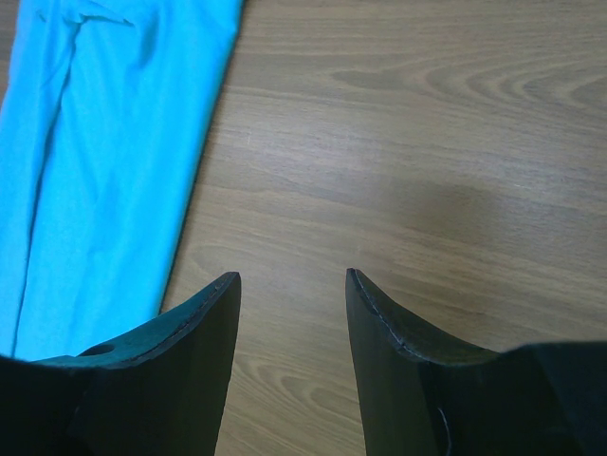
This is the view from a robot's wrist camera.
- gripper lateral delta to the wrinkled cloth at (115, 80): 15cm to the left.
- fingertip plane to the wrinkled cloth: 21cm.
